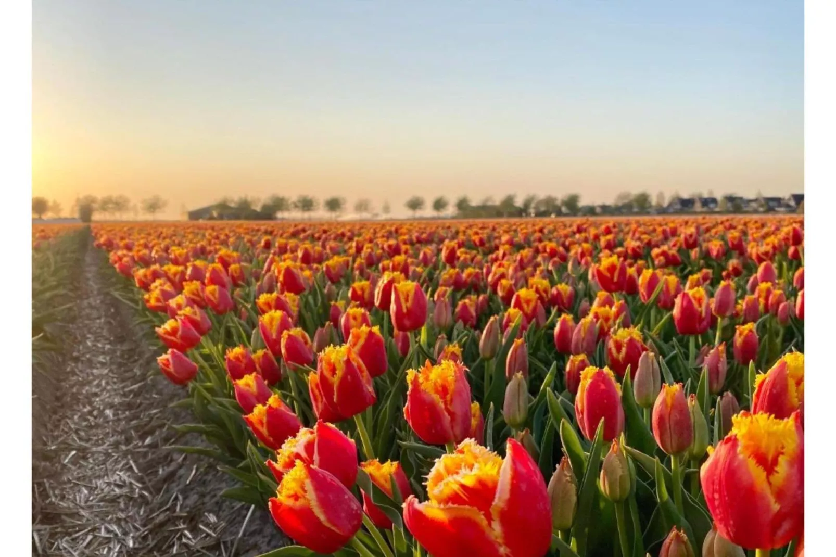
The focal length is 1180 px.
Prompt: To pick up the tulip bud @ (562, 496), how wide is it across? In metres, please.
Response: 0.018 m

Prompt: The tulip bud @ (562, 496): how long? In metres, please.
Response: 0.045 m

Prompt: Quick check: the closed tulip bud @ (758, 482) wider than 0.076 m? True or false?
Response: false

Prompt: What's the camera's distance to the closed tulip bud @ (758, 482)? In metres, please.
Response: 0.627 m

